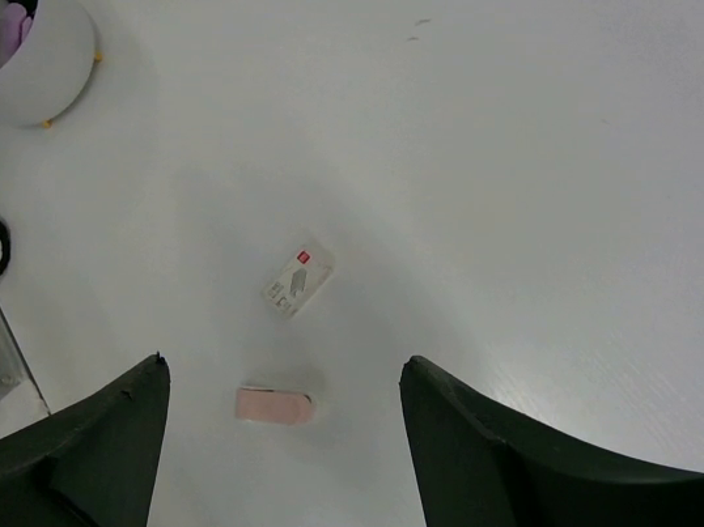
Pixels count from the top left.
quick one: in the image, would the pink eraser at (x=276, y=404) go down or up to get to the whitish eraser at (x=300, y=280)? up
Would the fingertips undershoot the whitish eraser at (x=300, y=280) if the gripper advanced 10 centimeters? yes
